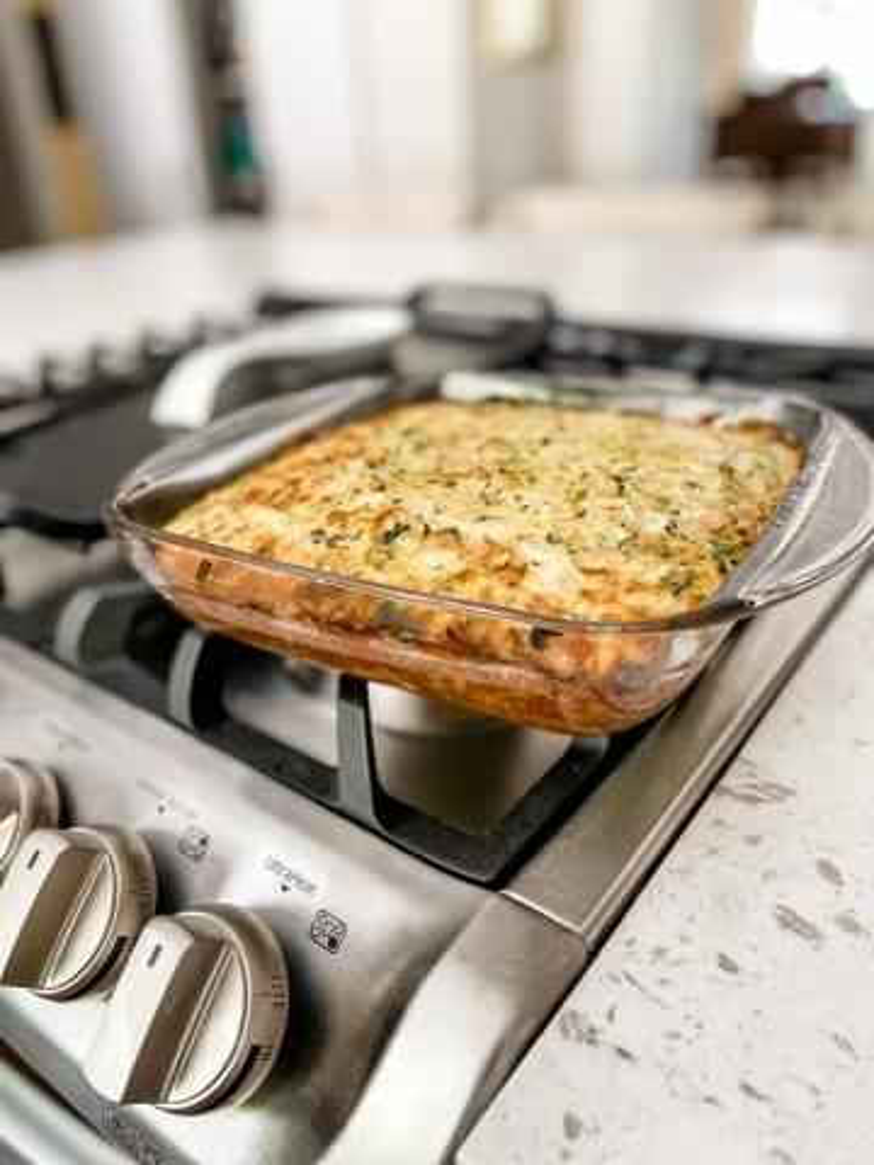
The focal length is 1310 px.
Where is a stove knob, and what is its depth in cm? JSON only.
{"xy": [193, 1013], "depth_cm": 30.8}
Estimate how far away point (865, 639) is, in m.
0.412
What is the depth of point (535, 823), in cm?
33.7
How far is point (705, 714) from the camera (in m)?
0.371
